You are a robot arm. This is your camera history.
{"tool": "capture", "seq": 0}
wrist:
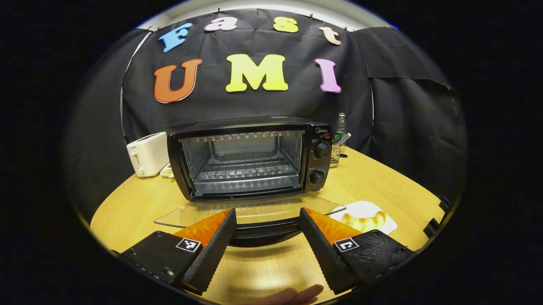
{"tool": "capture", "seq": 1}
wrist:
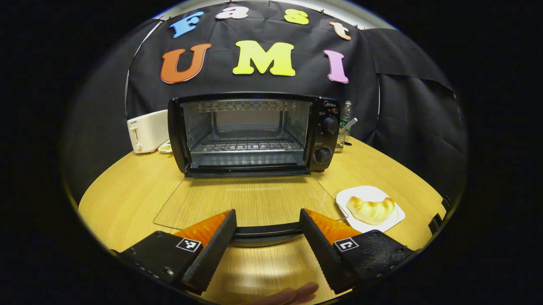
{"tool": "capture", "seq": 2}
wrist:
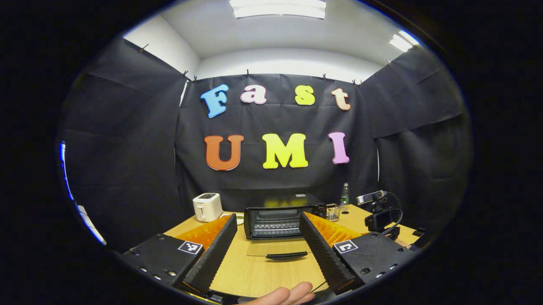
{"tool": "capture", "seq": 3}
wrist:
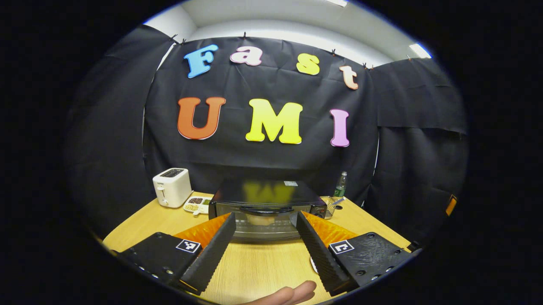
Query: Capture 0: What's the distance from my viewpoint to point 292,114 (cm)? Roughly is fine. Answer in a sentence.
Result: Its depth is about 68 centimeters.
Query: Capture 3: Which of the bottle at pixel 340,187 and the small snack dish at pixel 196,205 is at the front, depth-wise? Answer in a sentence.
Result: The small snack dish is nearer.
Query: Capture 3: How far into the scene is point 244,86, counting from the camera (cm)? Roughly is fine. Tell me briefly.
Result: Estimated at 71 centimeters.
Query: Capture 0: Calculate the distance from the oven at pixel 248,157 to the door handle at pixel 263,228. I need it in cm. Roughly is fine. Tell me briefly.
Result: approx 31 centimeters
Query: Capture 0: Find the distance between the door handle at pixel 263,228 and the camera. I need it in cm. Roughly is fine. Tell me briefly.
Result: About 13 centimeters from the camera.
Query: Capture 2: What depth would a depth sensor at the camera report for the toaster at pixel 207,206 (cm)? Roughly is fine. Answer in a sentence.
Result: The depth is 57 centimeters.
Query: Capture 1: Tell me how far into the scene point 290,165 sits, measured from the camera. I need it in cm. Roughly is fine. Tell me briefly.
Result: Depth: 26 centimeters.
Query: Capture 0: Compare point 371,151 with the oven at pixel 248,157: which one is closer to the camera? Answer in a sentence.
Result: That's the oven at pixel 248,157.
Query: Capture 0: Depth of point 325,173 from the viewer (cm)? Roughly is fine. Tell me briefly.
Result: Close to 27 centimeters.
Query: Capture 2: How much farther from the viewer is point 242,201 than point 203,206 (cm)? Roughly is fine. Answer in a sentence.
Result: The gap is 31 centimeters.
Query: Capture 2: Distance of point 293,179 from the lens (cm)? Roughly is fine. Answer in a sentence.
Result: Point 293,179 sits about 91 centimeters away.
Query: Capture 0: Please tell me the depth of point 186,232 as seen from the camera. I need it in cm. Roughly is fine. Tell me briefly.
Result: Roughly 8 centimeters.
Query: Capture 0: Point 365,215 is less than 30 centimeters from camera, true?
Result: Yes.
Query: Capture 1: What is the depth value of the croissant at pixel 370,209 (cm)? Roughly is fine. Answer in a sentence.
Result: It's roughly 15 centimeters from the lens.
